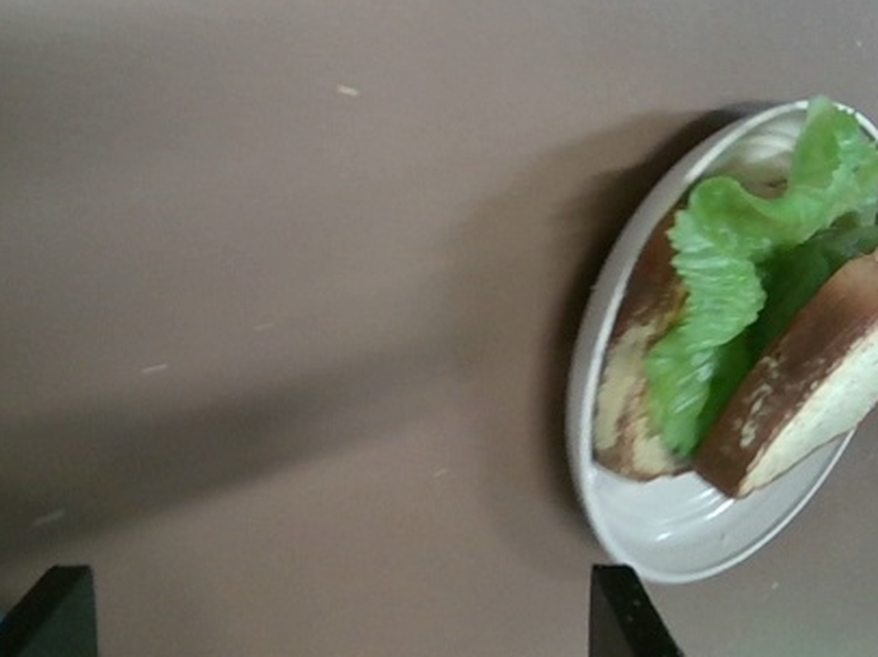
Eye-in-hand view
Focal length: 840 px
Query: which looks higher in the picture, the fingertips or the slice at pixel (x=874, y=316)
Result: the slice at pixel (x=874, y=316)
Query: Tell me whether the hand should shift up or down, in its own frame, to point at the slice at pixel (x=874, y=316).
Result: up
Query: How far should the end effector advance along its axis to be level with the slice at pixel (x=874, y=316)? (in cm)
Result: 8.9 cm
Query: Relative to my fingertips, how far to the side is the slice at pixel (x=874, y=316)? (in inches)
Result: right: 6.0 in
